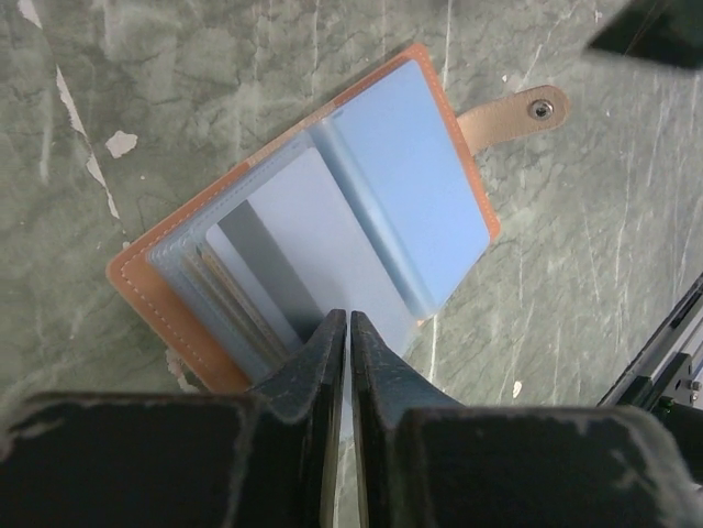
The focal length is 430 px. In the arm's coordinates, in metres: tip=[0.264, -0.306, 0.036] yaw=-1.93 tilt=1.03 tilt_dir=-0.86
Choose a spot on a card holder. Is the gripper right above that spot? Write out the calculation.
Card holder: pixel (135, 270)
Going straight down, the gripper lands at: (353, 321)
Gap right in the picture: about -0.066 m
Gap up in the picture: about 0.018 m
Picture right, in the arm's axes = (cos(yaw), sin(yaw)) = (cos(-1.93), sin(-1.93)) = (-0.352, -0.936)
Picture up, in the arm's axes = (-sin(yaw), cos(yaw)) = (0.936, -0.352)
Move = gap right * picture right + gap up * picture up = -0.066 * (-0.352, -0.936) + 0.018 * (0.936, -0.352) = (0.040, 0.055) m
Target = tip + move = (0.264, -0.306) + (0.040, 0.055) = (0.304, -0.251) m
Distance to move = sqrt(0.040^2 + 0.055^2) = 0.068 m
Lined up (within 0.02 m)? 0.068 >= 0.02, so no
